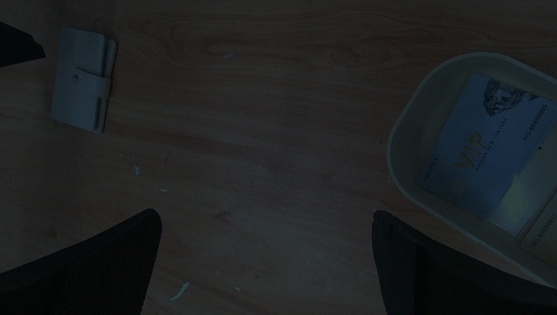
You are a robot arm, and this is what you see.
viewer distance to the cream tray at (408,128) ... 25 cm
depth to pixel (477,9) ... 26 cm
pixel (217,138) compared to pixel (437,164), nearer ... pixel (437,164)
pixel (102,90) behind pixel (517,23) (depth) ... 16 cm
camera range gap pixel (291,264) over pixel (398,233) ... 22 cm
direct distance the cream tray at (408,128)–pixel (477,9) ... 10 cm
